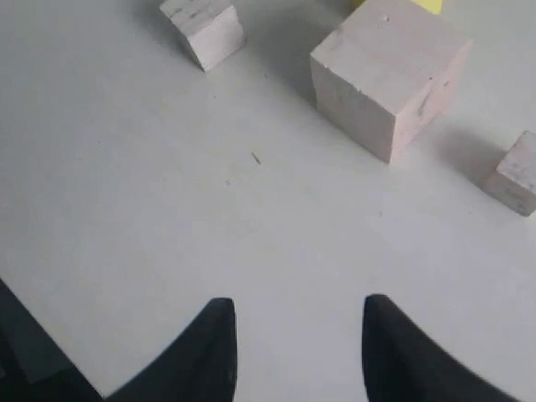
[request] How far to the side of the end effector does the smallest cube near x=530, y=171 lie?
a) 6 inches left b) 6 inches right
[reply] b) 6 inches right
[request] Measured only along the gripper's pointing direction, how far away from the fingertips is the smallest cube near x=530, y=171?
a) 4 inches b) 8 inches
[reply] b) 8 inches
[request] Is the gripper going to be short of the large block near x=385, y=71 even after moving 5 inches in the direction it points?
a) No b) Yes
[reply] b) Yes
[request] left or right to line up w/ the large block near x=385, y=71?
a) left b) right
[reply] b) right
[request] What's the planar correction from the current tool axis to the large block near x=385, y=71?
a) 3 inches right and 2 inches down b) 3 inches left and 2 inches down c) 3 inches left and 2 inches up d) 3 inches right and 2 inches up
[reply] d) 3 inches right and 2 inches up
